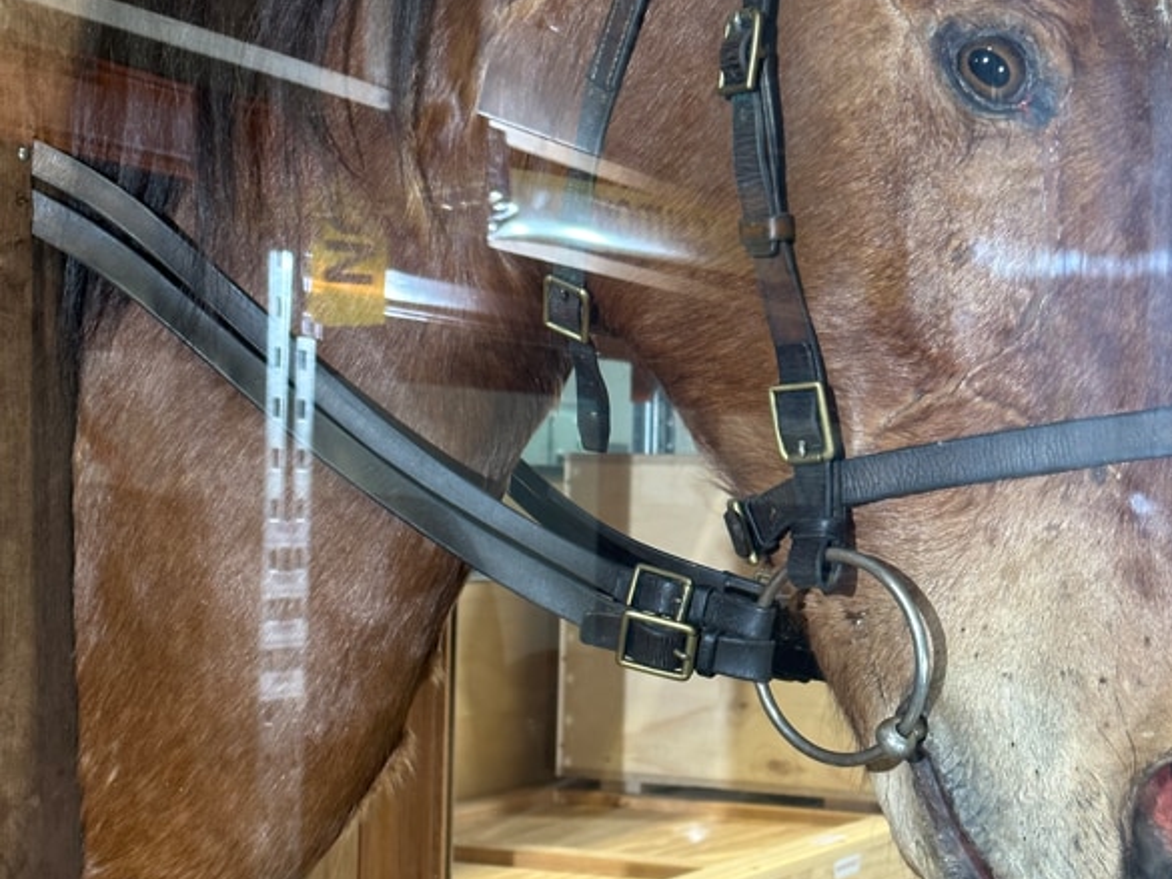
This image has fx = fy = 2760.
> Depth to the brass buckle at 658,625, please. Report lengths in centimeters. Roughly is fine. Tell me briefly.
The brass buckle at 658,625 sits 116 cm from the camera.
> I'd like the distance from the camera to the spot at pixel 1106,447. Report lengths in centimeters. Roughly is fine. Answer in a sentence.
Along the camera's viewing axis, the spot at pixel 1106,447 is 107 cm out.
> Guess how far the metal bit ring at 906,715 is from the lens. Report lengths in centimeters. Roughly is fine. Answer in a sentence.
The metal bit ring at 906,715 lies at roughly 108 cm from the camera.
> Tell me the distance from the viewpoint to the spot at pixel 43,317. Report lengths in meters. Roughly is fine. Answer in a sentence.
The estimated depth of the spot at pixel 43,317 from the camera is 1.23 m.
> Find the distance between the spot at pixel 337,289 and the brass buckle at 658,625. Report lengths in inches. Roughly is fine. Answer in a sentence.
Taking depth into account, the spot at pixel 337,289 and the brass buckle at 658,625 are 8 in apart.
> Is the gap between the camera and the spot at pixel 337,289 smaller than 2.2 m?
Yep
